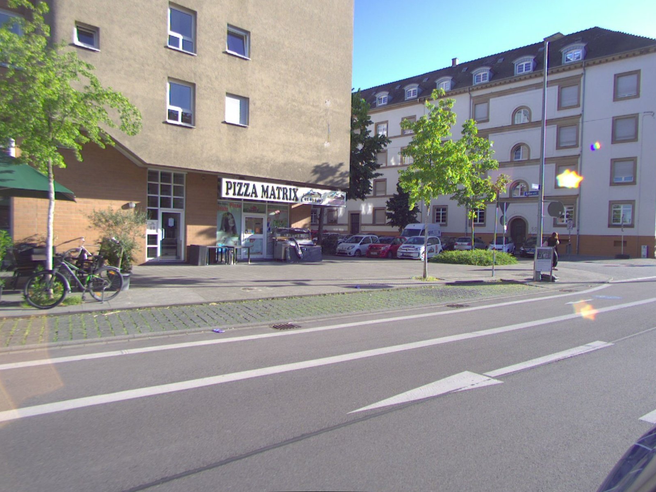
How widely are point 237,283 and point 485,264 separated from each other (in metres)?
13.1

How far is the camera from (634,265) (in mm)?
22327

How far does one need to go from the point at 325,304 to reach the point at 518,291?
6.48 metres

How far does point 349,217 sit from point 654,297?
38701 mm

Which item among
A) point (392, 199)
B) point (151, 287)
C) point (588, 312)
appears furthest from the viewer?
point (392, 199)

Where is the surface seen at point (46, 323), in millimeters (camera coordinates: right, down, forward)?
(-4923, 1299, 7019)

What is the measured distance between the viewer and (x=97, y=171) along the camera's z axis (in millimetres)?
14905

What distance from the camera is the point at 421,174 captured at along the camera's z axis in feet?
46.0

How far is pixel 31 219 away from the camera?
13681mm

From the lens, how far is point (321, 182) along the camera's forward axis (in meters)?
20.1

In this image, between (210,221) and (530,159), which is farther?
(530,159)

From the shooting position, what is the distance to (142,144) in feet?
48.2

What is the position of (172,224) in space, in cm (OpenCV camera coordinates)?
(-657, -89, 1706)

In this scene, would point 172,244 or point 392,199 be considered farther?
point 392,199

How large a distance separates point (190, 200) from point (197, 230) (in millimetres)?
1255

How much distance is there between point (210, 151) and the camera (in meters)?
16.3

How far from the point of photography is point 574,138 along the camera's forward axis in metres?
33.9

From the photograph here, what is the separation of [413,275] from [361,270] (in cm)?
210

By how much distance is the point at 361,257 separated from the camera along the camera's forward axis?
24006 millimetres

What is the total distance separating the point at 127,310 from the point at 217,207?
10.6 m

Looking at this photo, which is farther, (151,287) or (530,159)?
(530,159)

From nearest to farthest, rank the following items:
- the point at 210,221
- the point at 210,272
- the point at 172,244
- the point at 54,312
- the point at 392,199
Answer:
the point at 54,312, the point at 210,272, the point at 210,221, the point at 172,244, the point at 392,199

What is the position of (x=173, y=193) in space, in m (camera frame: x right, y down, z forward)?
(-7.19, -2.35, 18.76)
